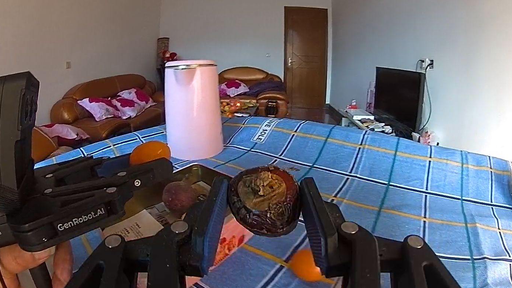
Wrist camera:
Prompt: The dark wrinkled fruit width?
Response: 3.4 cm.

